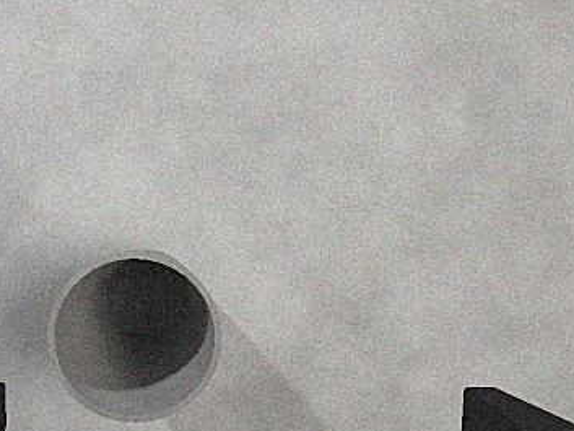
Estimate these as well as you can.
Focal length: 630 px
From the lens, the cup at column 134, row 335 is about 34 centimetres away.
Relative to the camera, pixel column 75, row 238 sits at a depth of 34 centimetres.
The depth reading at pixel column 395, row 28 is 36 centimetres.
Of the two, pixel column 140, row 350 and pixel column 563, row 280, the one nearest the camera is pixel column 140, row 350.
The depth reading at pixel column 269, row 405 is 36 centimetres.
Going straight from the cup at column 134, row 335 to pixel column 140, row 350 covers 2 centimetres.
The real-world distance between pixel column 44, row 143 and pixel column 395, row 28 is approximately 20 centimetres.
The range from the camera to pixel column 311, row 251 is 36 centimetres.
